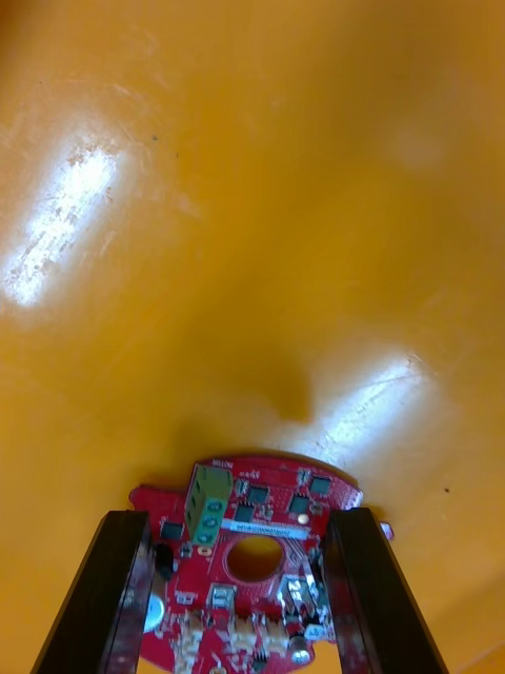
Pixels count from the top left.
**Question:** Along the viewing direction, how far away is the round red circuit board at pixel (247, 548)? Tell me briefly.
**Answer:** The round red circuit board at pixel (247, 548) sits 136 mm from the camera.

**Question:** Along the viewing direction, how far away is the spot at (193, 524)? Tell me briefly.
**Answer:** The z-distance from the camera to the spot at (193, 524) is 117 mm.

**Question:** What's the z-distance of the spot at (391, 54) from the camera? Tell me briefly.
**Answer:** Seen from the camera, the spot at (391, 54) lies at a depth of 83 mm.

